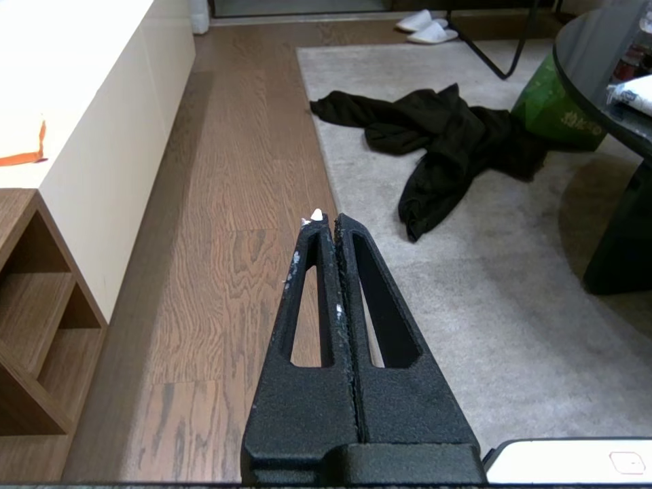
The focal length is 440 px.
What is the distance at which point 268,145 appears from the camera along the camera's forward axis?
4.309ft

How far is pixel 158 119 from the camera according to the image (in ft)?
3.288

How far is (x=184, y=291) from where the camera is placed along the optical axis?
904 mm

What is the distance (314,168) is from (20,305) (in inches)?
32.98

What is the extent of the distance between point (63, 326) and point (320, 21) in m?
1.876

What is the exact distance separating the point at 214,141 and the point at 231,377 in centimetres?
78.4

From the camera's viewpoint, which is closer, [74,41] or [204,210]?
[74,41]

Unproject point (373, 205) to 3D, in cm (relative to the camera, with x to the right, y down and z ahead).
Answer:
(11.6, -9.7, 113.2)

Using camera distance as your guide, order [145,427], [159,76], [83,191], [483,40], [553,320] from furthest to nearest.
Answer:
[483,40], [159,76], [553,320], [145,427], [83,191]

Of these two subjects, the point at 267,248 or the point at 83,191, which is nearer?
the point at 83,191

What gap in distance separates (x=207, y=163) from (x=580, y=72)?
887mm

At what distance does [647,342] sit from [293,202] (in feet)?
2.585

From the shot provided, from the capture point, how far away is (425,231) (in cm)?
106.0

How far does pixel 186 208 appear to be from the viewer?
1.093m

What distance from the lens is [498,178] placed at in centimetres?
123.0

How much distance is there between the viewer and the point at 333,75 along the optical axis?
65.60 inches

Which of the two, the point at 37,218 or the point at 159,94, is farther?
the point at 159,94

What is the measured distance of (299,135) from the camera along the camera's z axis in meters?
1.357

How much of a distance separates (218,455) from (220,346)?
20.0 cm

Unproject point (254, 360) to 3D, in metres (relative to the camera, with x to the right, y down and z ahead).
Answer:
(-0.133, 0.212, 0.801)

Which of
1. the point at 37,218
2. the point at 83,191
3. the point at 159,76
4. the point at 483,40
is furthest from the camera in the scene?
the point at 483,40

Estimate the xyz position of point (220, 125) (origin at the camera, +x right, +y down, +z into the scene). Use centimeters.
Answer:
(-33.7, -37.5, 138.7)

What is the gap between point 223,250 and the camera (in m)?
0.994
